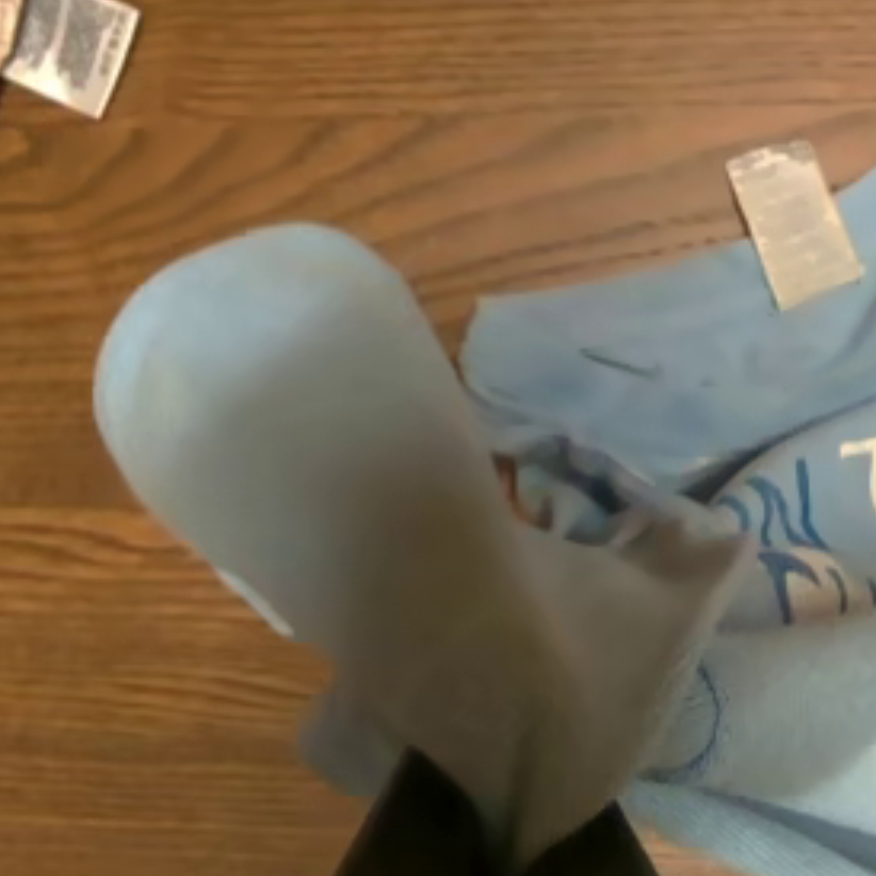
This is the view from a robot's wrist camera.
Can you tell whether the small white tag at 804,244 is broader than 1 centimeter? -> Yes
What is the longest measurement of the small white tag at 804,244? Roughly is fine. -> 5 centimeters
